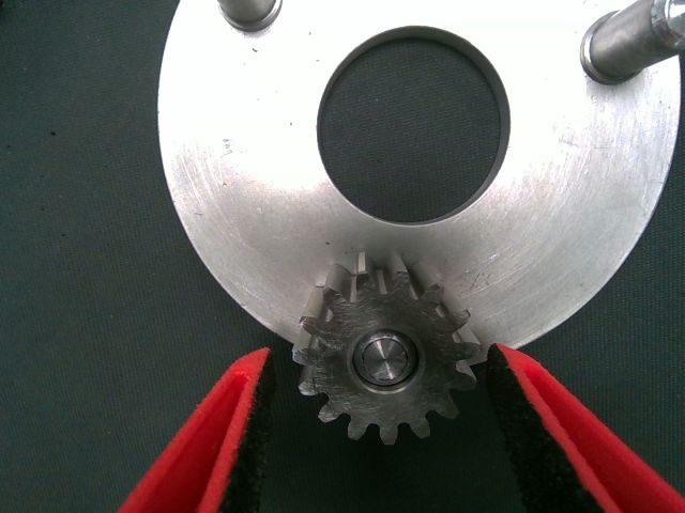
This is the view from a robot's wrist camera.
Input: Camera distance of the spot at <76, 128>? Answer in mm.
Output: 118 millimeters
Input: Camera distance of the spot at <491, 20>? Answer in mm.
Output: 102 millimeters
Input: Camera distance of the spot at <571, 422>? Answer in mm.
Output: 71 millimeters
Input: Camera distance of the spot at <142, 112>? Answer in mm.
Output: 116 millimeters
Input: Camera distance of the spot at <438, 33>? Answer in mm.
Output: 105 millimeters
